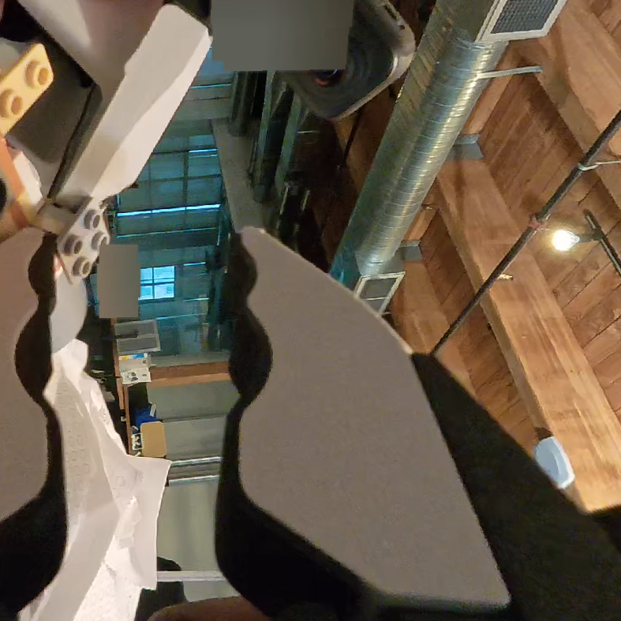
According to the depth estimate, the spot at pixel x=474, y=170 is 477.5 centimetres from the camera.
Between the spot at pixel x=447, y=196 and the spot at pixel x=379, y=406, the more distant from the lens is the spot at pixel x=447, y=196.
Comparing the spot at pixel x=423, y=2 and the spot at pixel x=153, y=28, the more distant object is the spot at pixel x=423, y=2.
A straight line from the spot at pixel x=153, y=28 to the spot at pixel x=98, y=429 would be 27.9 centimetres long.
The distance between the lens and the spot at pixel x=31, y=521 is 6.5 centimetres.
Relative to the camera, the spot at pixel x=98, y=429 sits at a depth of 36.6 centimetres.
